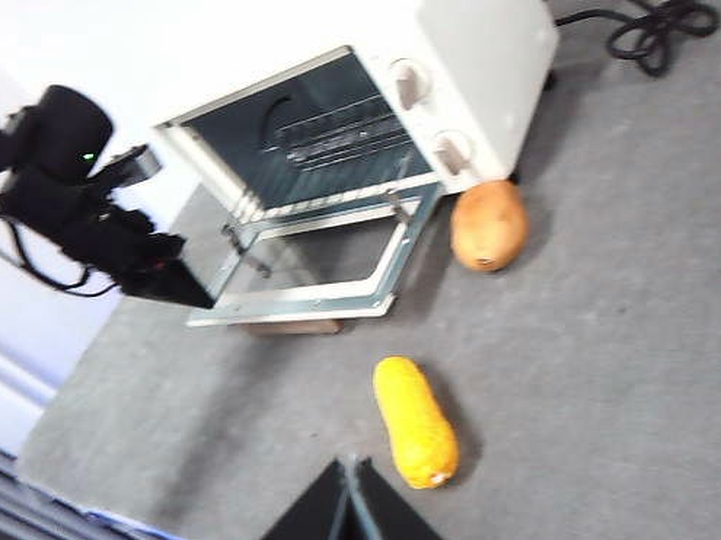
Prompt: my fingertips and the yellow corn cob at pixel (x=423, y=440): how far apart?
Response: 33.5cm.

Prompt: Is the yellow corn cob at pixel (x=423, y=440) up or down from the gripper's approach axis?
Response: Down.

